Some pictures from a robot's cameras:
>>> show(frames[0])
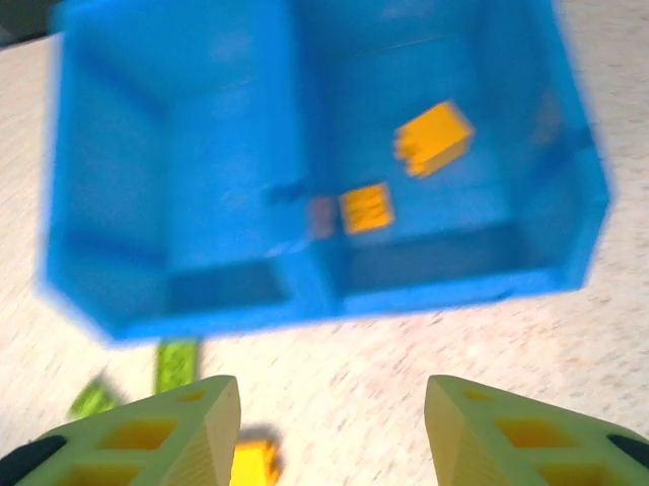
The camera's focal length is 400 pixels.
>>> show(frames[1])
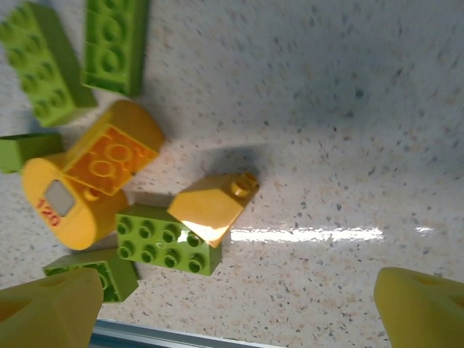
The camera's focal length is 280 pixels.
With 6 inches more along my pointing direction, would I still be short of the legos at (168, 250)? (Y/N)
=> N
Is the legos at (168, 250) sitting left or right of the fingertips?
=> left
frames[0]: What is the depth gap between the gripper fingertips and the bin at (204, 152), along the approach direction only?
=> 11.3 inches
